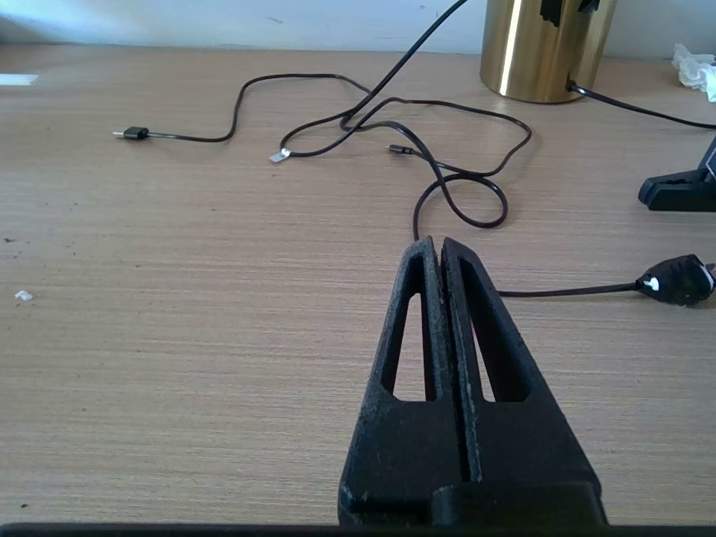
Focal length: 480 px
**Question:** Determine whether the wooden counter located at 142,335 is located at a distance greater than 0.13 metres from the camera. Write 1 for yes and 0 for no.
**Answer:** 1

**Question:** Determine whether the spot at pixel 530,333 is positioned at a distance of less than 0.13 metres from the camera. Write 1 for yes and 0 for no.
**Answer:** 0

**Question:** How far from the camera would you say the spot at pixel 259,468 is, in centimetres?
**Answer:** Depth: 24 centimetres.

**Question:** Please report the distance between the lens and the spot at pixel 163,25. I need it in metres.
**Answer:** Close to 0.57 metres.

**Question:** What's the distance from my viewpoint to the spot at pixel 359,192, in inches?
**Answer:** It's 15 inches away.

